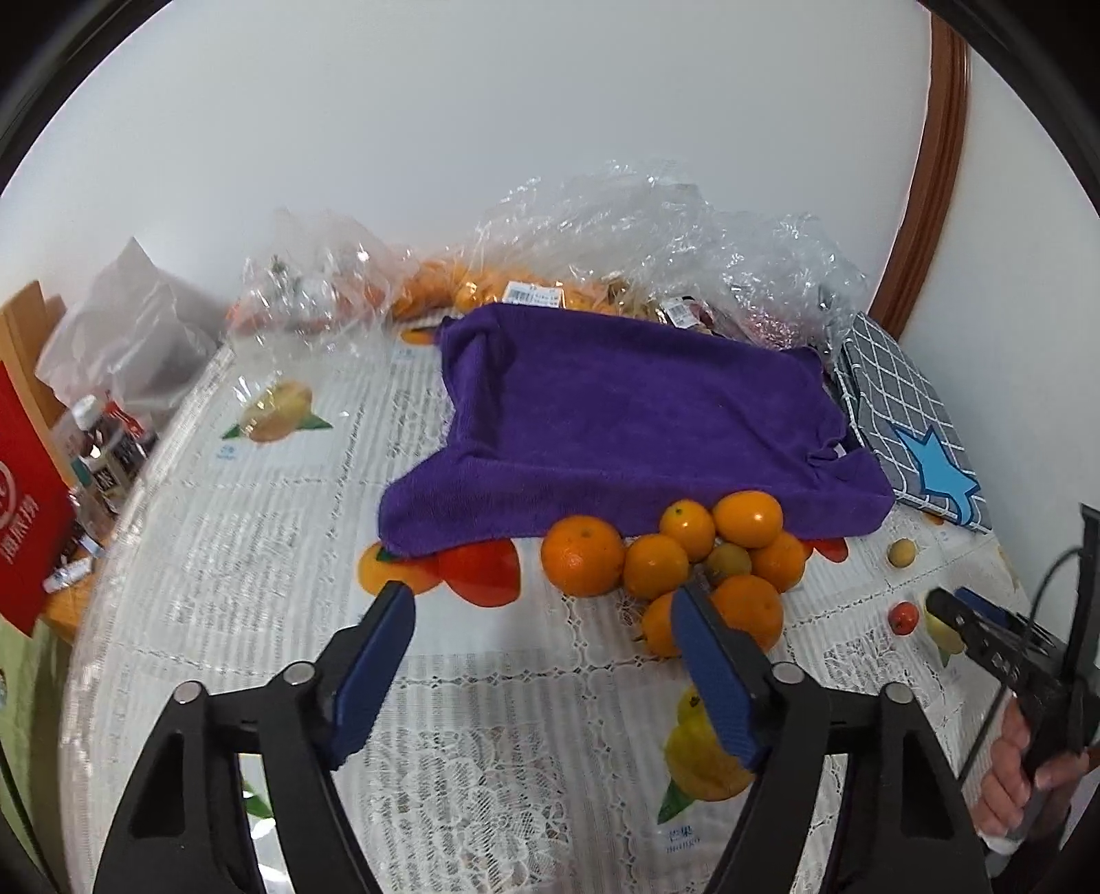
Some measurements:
To get the purple towel at (609, 417) onto the orange at (582, 553), is the required image direction down or up?
A: down
B: up
Answer:
A: down
Is the red fruit at (482, 572) narrower than a width of 0.08 meters?
A: Yes
B: No
Answer:
A: Yes
In the image, to move the red fruit at (482, 572) to the purple towel at (609, 417), is the direction down or up?
A: down
B: up
Answer:
B: up
Is the orange at (582, 553) less than 0.02 meters wide?
A: No
B: Yes
Answer:
A: No
The red fruit at (482, 572) is staying where it is; to get the purple towel at (609, 417) there, must it go farther from the camera or closer to it?
A: closer
B: farther
Answer:
A: closer
How does the orange at (582, 553) compare with the purple towel at (609, 417) in distance from the camera? Choose farther or closer.
A: closer
B: farther
Answer:
A: closer
